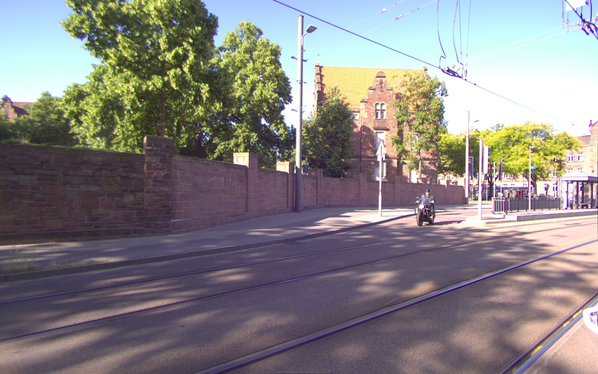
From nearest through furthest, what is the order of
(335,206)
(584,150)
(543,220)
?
(543,220) → (335,206) → (584,150)

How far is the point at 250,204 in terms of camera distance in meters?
13.1

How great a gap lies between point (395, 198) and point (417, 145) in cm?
1224

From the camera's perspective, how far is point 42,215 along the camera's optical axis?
24.7 ft

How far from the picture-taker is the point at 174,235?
8690 mm

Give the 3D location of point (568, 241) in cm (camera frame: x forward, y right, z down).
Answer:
(950, 829, 155)

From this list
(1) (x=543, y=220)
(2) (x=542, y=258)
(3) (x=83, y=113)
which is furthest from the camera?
(1) (x=543, y=220)

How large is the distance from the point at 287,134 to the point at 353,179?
1649 cm

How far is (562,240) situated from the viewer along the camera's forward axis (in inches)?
373

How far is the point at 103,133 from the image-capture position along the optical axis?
48.8 ft

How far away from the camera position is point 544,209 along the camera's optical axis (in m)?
20.8

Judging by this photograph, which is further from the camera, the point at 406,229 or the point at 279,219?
the point at 279,219

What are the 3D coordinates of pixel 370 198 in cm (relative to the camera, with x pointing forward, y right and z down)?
(2544, 573, 76)

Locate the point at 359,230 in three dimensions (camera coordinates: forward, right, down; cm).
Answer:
(1132, 215, 147)

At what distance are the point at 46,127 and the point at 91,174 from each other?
6755 cm

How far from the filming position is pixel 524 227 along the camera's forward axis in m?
13.1

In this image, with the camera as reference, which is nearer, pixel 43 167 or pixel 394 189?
pixel 43 167

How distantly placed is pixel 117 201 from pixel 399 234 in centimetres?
872

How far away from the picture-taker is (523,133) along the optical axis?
169 ft

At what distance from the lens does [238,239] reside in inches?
330

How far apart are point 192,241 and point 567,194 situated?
3332 centimetres

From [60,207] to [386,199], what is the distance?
76.8ft
